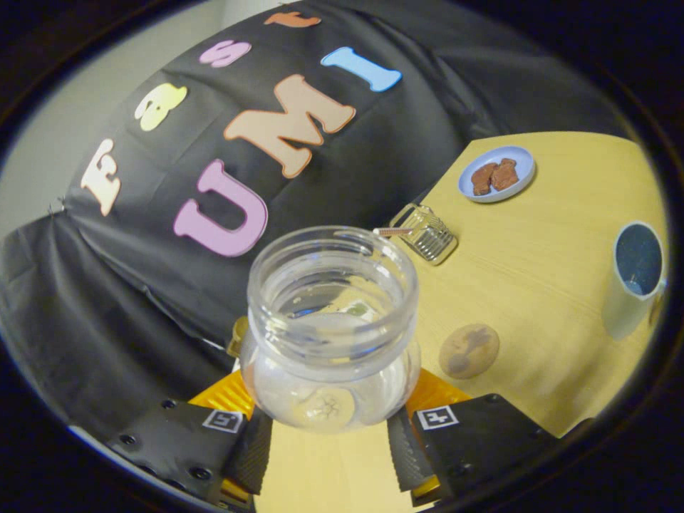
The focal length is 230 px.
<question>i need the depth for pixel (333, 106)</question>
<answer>23.0 in</answer>
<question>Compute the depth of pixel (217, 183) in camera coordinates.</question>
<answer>23.2 in</answer>
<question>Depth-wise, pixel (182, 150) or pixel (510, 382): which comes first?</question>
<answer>Pixel (510, 382)</answer>
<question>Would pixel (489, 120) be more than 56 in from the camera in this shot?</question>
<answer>No</answer>
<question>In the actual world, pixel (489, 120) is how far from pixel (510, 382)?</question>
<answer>41.7 in</answer>
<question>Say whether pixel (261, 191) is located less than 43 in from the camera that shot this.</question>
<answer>Yes</answer>
